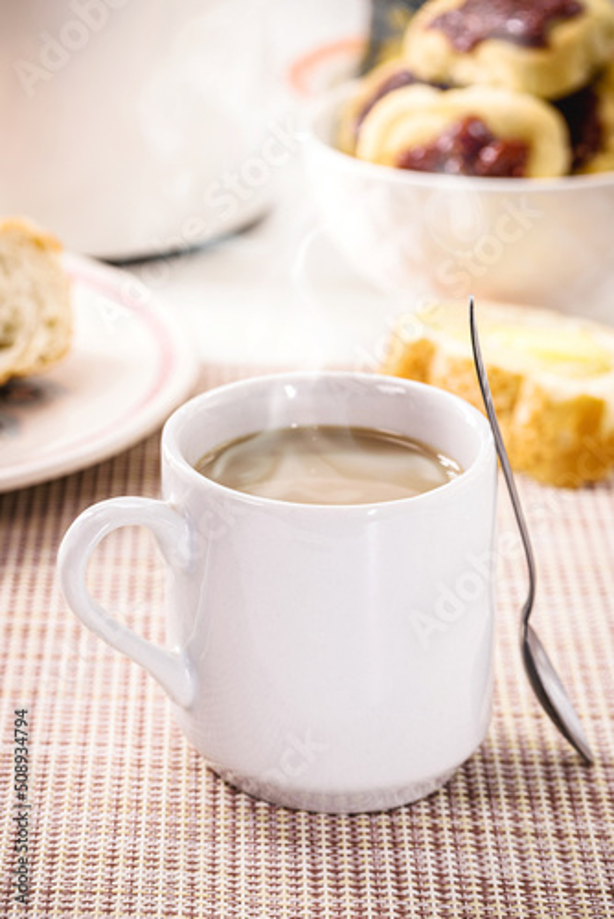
Let me know the depth of the pastry with jam at (466, 133). Use cm. Reply in plain English. -> The pastry with jam at (466, 133) appears at a camera distance of 68.7cm.
Let me know the depth of the red jam filling at (469, 153). Use cm. Reply in plain English. -> The red jam filling at (469, 153) appears at a camera distance of 68.9cm.
Let me know the depth of the mug handle at (94, 612). Use cm. Reply in plain English. -> The mug handle at (94, 612) appears at a camera distance of 41.6cm.
Let me know the depth of the white mug. Use cm. Reply in plain English. -> The white mug appears at a camera distance of 40.2cm.
